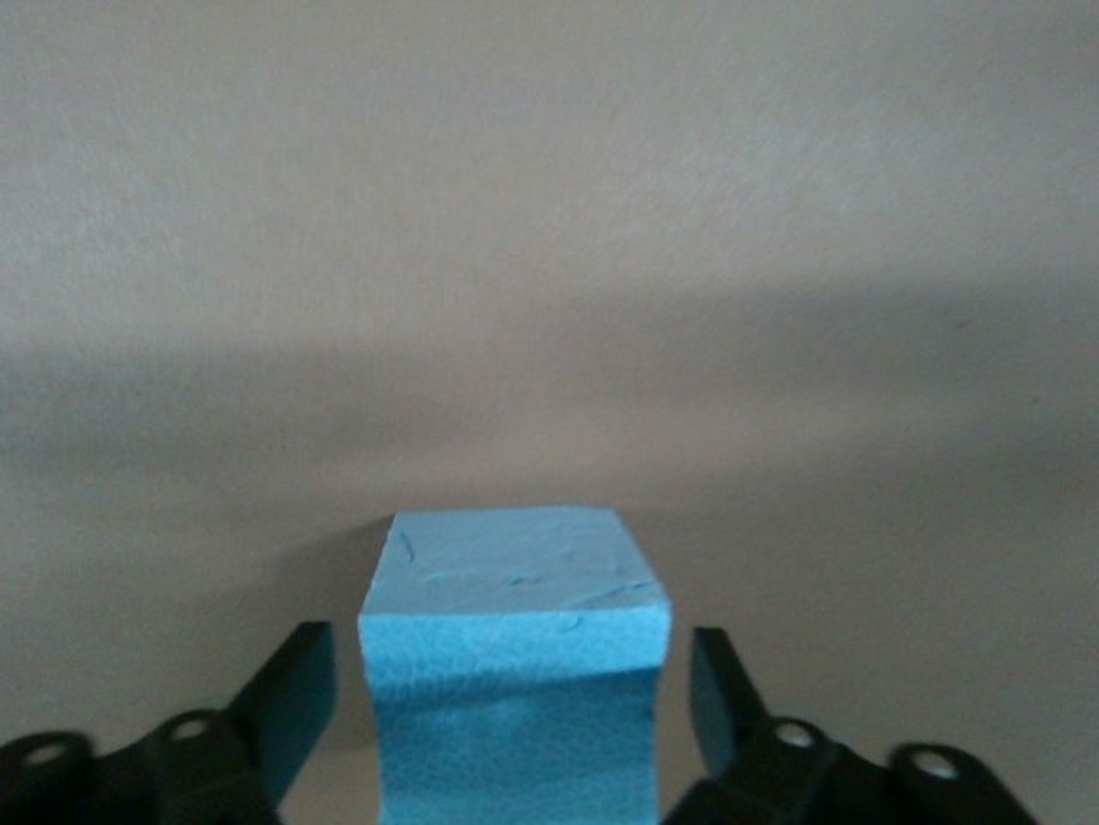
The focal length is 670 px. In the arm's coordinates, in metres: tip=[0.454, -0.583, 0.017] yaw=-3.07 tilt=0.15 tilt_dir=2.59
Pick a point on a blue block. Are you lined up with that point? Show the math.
Blue block: at (512, 626)
Where the gripper would land: (513, 671)
Offset right in the image ≈ -0.002 m
Offset up in the image ≈ 0.029 m
Image right, in the arm's axes = (cos(yaw), sin(yaw)) = (cos(-3.07), sin(-3.07)) = (-0.997, -0.072)
Image up, in the arm's axes = (-sin(yaw), cos(yaw)) = (0.072, -0.997)
Move = offset right × image right + offset up × image up = -0.002 × (-0.997, -0.072) + 0.029 × (0.072, -0.997) = (0.004, -0.029) m
New position = tip + move = (0.454, -0.583) + (0.004, -0.029) = (0.458, -0.612) m
Distance to move = √(0.004² + (-0.029)²) = 0.029 m
Lined up (within 0.02 m)? 0.029 ≥ 0.02, so no
